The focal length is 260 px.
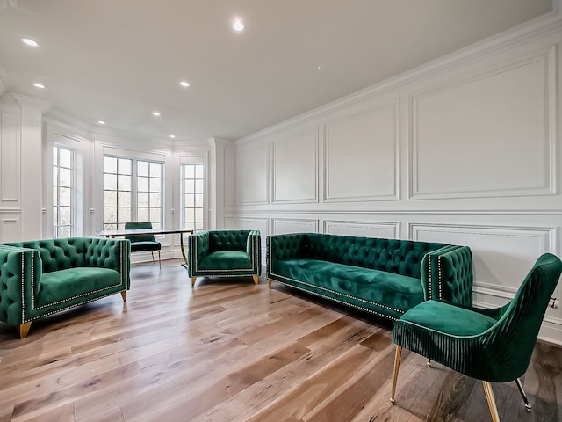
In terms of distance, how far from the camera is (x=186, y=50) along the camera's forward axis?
2604 millimetres

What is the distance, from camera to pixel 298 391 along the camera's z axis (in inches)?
62.2

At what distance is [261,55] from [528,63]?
8.04 feet

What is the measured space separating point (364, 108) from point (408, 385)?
3.14 metres

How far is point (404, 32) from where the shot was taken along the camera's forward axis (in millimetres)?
2346

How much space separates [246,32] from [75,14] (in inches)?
54.3

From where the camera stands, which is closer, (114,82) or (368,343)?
(368,343)

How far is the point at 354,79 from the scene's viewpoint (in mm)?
3201

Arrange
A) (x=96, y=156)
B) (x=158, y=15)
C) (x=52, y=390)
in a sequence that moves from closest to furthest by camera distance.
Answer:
(x=52, y=390) → (x=158, y=15) → (x=96, y=156)

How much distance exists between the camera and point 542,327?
2.24 meters

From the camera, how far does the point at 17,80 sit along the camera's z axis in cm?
323

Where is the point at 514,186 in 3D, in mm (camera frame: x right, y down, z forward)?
(2121, -220, 2381)

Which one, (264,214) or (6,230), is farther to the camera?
(264,214)

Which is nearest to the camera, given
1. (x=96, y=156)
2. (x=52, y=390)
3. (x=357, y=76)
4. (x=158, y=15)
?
(x=52, y=390)

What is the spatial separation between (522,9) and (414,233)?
7.00 feet

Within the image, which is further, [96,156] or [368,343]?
[96,156]

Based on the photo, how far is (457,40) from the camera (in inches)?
97.1

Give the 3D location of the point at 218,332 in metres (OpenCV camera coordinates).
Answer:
(-0.56, 1.08, 2.33)

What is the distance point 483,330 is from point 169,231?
4181 mm

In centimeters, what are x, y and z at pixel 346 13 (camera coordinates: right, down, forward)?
(53, -161, 213)

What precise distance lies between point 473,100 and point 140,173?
19.2 feet

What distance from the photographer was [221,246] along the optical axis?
438cm

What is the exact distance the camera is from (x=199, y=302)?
3076mm
